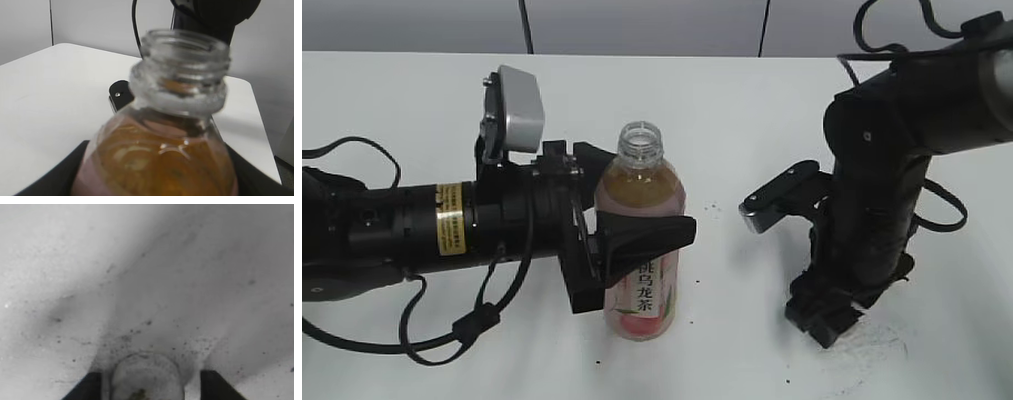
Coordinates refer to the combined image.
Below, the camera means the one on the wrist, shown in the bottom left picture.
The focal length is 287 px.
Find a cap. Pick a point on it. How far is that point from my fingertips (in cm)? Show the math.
Where the fingertips would meet: at (151, 394), depth ≈ 12.1 cm
Cap: at (146, 390), depth ≈ 10.4 cm
Ahead = object depth − fingertip depth = 10.4 − 12.1 = -1.7 cm
Right of the fingertips ≈ -0.2 cm
Down from the fingertips ≈ -0.5 cm
Straight-line distance = √(ahead² + right² + down²) = √((-1.7)² + (-0.2)² + (-0.5)²) = 1.8 cm
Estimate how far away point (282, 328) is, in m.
0.11
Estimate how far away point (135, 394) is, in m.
0.10
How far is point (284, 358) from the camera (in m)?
0.11
